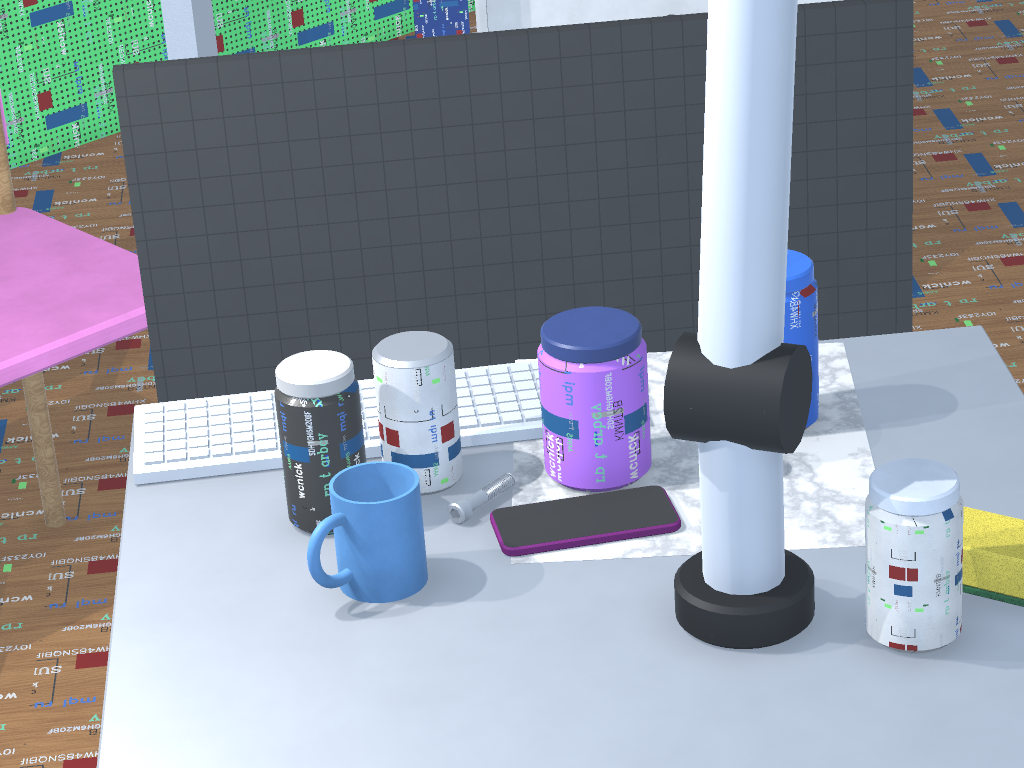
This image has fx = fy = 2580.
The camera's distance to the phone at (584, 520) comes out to 2.04 m.
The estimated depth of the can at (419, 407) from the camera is 2.07 m.
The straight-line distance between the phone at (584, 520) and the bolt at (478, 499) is 0.09 m.
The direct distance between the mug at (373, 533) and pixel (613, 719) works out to 0.25 m.
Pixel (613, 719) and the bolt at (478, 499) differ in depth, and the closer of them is pixel (613, 719).
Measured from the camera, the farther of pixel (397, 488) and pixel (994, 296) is pixel (994, 296).
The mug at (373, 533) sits 1.94 m from the camera.
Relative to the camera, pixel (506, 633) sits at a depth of 1.91 m.
